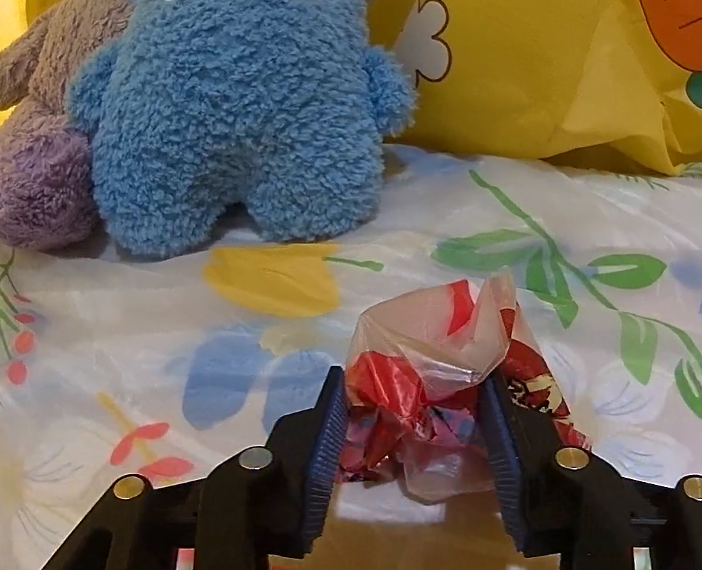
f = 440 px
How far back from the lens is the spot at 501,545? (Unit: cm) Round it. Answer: 12
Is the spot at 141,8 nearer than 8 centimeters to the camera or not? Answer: No
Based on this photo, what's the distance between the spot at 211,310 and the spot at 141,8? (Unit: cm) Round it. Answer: 17
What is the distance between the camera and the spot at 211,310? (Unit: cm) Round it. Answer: 18
